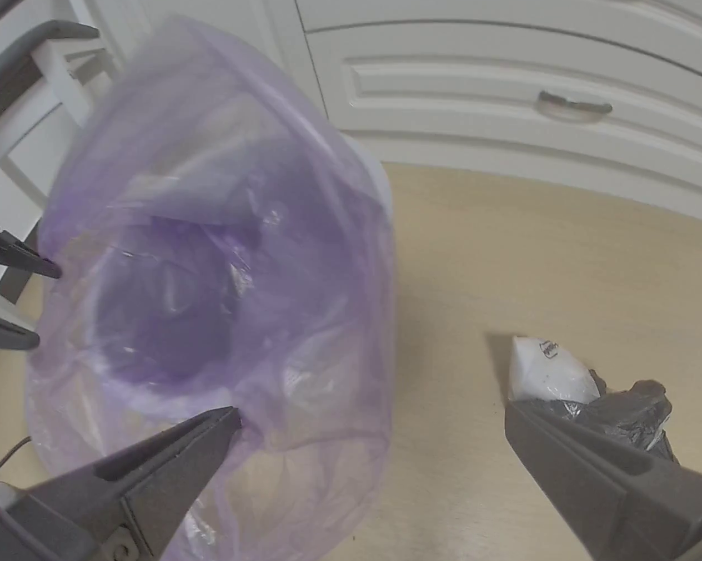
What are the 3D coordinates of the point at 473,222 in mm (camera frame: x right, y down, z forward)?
(194, -91, 428)

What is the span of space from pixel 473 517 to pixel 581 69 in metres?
0.553

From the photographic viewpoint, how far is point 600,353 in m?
0.284

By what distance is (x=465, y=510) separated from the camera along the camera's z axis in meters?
0.242

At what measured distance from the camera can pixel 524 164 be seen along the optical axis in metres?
0.425

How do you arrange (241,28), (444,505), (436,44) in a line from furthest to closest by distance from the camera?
(241,28) → (436,44) → (444,505)

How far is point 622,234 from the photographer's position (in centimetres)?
35.4

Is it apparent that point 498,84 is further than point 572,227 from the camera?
No

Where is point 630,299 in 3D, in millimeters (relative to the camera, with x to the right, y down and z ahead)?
(395, 32, 304)

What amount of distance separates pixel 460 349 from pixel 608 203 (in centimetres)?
39.3

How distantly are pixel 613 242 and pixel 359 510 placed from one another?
521 millimetres

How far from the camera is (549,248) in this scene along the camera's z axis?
375 mm

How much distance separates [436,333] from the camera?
0.354 m

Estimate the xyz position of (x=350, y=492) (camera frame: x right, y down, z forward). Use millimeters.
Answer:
(-3, 233, 277)

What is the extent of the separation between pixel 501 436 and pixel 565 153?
1.422 feet

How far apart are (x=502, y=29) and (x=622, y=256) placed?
1.230 feet

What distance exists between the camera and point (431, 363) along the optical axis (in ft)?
1.100

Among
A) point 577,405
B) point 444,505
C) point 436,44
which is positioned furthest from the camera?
point 436,44

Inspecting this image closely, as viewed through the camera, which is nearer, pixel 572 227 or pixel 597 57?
pixel 597 57

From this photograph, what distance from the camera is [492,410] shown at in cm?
29.0

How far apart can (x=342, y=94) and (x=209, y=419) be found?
49.8 centimetres

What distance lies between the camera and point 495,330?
0.336 metres

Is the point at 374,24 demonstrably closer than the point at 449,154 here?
Yes
